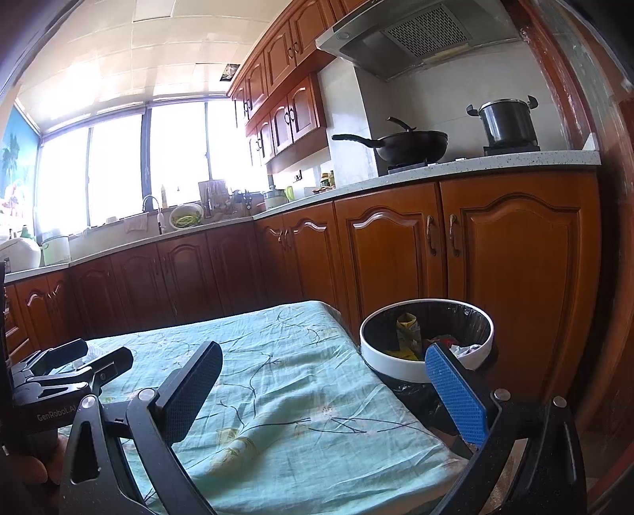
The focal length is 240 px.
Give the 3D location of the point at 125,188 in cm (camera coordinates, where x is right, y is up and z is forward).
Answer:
(-179.9, 75.9, 160.2)

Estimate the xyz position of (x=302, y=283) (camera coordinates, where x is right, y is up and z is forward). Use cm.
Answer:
(-10.8, -6.4, 132.1)

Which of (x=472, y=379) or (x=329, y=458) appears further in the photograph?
(x=329, y=458)

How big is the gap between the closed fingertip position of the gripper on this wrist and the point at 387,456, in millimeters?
136

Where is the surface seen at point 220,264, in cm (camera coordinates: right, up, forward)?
(-69.0, 5.1, 155.6)

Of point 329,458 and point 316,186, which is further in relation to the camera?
point 316,186

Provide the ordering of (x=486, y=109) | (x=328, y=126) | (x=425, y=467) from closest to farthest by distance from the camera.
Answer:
(x=425, y=467) → (x=486, y=109) → (x=328, y=126)

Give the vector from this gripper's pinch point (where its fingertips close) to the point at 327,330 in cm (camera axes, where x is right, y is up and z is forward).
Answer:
(0.8, -6.7, 29.5)

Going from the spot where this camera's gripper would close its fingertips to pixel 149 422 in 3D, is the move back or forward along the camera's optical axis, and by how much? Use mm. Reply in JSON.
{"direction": "back", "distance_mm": 81}

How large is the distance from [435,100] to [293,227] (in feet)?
3.38

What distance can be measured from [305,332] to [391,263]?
18.04 inches

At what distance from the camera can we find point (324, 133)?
1380 mm

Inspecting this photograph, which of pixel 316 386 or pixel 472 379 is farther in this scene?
pixel 316 386

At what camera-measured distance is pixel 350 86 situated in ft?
3.36

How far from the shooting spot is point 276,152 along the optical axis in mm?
1731

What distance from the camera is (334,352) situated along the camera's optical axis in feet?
1.14

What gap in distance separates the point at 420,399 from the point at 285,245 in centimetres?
120.2

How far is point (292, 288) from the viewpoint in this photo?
141.9 cm

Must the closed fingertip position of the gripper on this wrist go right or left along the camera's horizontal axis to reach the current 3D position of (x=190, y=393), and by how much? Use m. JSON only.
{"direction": "left", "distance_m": 0.051}

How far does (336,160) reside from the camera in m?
1.29

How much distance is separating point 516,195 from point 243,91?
2302mm

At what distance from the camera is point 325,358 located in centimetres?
33.7

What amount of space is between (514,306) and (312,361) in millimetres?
524

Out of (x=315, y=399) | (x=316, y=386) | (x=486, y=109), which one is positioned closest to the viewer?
(x=315, y=399)

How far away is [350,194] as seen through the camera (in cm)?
85.3

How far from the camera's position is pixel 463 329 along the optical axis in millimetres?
355

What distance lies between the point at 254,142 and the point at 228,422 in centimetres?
229.5
